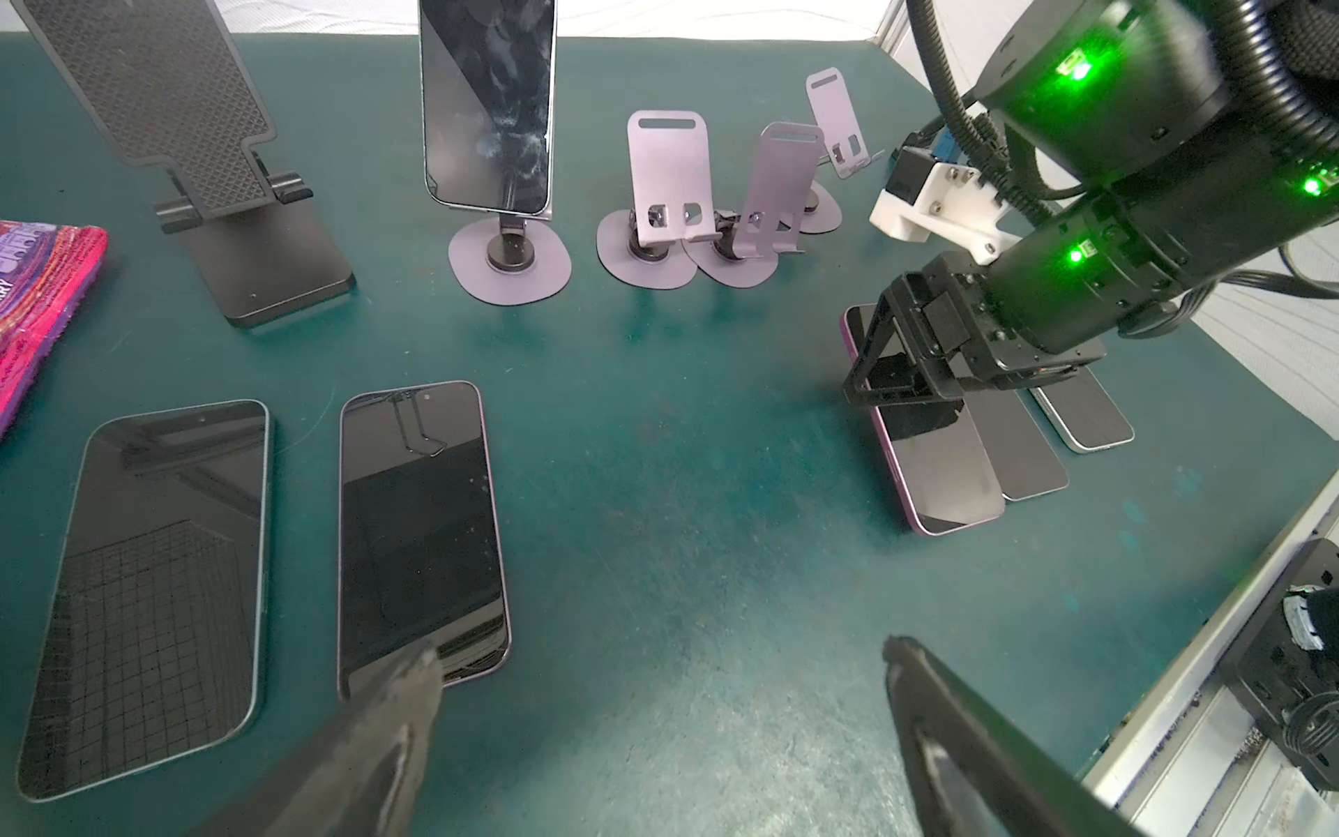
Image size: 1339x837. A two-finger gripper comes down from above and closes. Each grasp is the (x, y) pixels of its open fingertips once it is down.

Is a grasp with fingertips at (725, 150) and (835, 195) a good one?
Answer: No

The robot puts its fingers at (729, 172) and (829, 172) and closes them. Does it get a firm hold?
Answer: Yes

